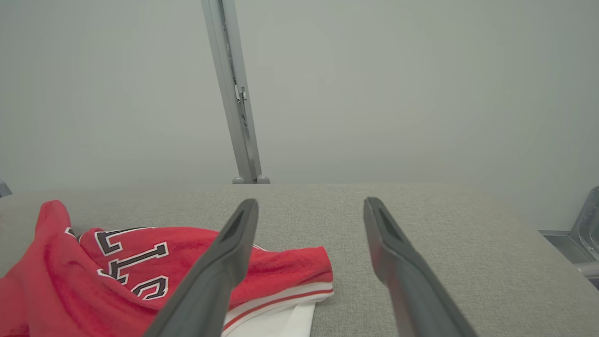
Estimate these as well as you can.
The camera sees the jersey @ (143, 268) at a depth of 238 mm.
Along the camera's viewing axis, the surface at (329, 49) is 637 mm out.
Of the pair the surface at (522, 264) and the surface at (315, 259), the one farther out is the surface at (522, 264).
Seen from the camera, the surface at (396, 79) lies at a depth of 642 mm.
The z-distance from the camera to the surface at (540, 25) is 541 mm.
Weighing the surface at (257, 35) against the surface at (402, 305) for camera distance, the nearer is the surface at (402, 305).
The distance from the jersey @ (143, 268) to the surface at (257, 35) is 580 mm.
